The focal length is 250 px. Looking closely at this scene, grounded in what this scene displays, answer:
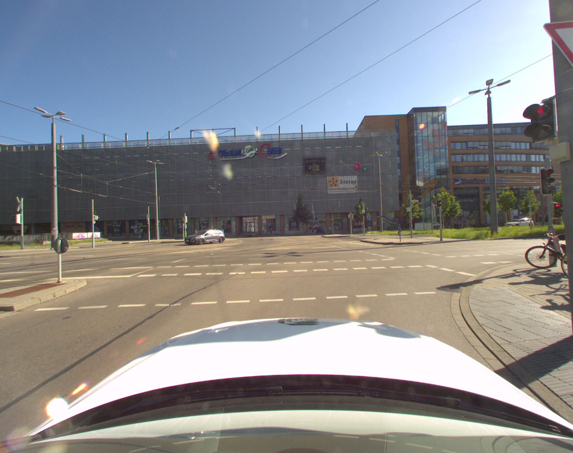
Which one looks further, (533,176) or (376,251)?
(533,176)

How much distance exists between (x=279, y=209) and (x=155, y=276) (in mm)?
50497

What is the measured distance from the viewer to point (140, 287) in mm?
6416

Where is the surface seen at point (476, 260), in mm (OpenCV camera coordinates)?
(7481, 1307, 9499)

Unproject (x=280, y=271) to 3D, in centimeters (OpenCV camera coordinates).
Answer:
(-20, 145, 808)

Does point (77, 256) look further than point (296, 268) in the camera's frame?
Yes

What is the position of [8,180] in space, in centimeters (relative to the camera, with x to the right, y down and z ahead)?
(-6692, -1093, 6210)

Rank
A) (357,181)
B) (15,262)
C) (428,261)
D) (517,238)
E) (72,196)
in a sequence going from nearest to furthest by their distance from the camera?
(428,261), (15,262), (517,238), (357,181), (72,196)

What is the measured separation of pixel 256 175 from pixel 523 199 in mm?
60788

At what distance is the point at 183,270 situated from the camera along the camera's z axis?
8812mm

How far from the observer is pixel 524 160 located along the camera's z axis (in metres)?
62.0

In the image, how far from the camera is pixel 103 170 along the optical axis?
60710 millimetres

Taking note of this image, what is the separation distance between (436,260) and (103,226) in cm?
7141

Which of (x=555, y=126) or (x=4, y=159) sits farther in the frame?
(x=4, y=159)

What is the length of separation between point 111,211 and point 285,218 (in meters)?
41.7

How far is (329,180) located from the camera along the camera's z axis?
187 ft

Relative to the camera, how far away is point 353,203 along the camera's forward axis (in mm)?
56755

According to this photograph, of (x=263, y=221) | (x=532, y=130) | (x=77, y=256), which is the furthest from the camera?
(x=263, y=221)

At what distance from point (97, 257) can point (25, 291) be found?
33.6 ft

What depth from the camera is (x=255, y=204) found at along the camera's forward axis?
58.6 m

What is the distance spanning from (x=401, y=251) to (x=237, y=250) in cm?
960

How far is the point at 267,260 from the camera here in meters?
11.0

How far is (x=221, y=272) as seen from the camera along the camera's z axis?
8.19 m
